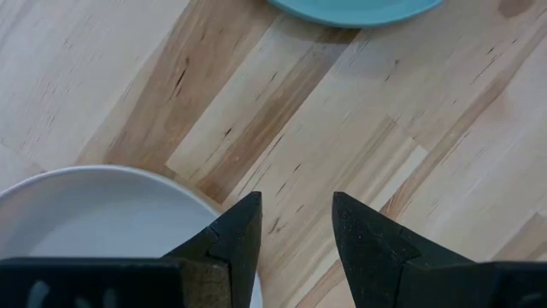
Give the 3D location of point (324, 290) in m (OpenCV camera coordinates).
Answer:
(0.035, 0.096, 0.197)

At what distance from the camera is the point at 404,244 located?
0.066 metres

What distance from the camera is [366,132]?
0.180 m

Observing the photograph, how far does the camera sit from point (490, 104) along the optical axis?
0.600 ft

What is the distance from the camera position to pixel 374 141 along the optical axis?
181 mm

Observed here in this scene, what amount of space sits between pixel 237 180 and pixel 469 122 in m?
0.160

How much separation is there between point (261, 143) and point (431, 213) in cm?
12.9

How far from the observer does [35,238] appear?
175 millimetres

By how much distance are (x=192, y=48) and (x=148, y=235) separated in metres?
0.122

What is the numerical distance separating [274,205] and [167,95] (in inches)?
3.78

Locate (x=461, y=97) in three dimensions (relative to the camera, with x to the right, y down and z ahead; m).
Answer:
(0.122, -0.039, 0.181)

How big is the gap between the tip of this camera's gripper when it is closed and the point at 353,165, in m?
0.085

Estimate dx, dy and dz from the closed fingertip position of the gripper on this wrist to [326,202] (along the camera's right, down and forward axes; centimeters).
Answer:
(2.4, 1.2, 7.6)

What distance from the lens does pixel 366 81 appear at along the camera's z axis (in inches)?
6.86

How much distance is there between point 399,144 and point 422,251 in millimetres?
133

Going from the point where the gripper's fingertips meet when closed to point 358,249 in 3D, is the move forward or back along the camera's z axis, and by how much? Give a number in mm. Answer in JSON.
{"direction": "back", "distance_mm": 29}

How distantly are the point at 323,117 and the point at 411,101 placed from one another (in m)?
0.059

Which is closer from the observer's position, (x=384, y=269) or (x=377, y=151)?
(x=384, y=269)

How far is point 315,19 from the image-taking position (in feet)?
0.489

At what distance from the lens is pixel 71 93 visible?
0.162 metres

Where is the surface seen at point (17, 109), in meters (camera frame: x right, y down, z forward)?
(-0.152, -0.027, 0.161)

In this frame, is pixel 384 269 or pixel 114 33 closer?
pixel 384 269

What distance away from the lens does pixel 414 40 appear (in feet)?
0.565

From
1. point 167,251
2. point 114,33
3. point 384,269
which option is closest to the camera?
point 384,269

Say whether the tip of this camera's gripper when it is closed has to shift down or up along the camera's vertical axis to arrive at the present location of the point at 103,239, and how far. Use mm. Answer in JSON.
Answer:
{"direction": "down", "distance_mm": 34}

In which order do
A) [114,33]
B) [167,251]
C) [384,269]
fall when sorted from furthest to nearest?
[167,251] → [114,33] → [384,269]

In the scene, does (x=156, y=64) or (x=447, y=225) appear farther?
(x=447, y=225)
